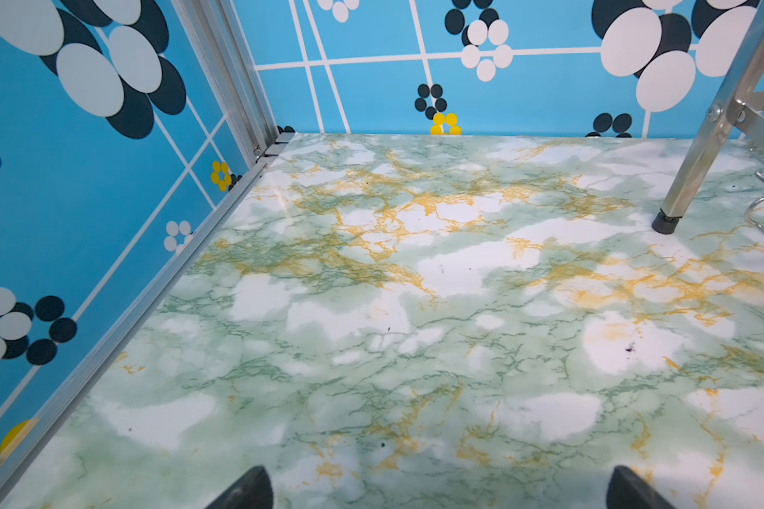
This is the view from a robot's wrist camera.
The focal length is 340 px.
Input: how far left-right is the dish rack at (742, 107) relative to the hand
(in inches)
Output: right: 7.1 in
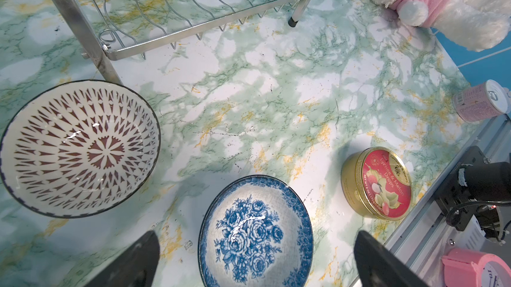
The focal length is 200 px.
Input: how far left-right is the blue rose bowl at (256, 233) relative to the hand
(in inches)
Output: right: 0.2 in
